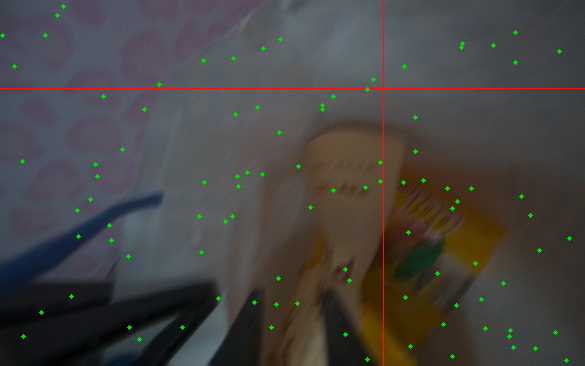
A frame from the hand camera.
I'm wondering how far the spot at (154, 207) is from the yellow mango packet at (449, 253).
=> 27.1 cm.
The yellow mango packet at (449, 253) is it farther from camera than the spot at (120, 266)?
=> Yep.
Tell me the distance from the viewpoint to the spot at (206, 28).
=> 39.4 cm.
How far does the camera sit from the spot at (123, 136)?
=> 38.1 cm.
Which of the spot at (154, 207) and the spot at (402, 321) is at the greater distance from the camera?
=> The spot at (402, 321).
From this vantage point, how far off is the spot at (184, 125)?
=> 10.5 cm.
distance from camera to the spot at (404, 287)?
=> 23.2 cm.
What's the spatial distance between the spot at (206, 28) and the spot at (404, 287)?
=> 51.3 cm.
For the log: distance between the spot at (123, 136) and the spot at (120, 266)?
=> 38.9 cm.
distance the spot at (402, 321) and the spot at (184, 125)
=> 27.5 cm.
